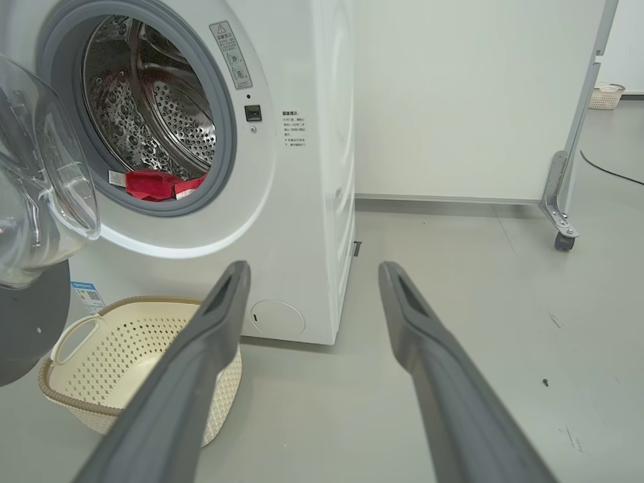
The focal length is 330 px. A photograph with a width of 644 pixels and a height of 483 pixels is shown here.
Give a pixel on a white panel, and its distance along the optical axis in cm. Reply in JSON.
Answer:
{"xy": [449, 100], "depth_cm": 99.6}

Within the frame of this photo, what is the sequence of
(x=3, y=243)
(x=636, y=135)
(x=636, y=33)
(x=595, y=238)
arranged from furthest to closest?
1. (x=636, y=33)
2. (x=636, y=135)
3. (x=595, y=238)
4. (x=3, y=243)

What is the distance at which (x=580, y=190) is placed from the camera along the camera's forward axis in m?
1.260

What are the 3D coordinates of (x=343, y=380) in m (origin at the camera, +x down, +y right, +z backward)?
(0.264, 0.040, -0.606)

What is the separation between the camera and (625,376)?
0.576 metres

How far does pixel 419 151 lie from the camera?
1.062 meters

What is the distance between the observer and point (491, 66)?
95.1 cm

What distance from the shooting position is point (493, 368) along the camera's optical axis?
607 mm

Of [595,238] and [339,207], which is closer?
[339,207]

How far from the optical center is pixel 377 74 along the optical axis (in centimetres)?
99.3

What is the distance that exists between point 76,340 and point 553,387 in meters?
0.845

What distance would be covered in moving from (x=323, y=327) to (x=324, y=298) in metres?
0.075

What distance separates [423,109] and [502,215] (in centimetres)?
44.6

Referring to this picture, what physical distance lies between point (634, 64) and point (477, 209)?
7.922 ft

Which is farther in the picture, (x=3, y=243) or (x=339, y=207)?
(x=339, y=207)

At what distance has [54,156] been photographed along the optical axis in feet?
1.220

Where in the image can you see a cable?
(643, 184)

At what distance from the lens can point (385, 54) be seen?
3.180ft

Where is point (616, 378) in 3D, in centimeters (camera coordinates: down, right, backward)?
(24.2, 52.2, -57.4)
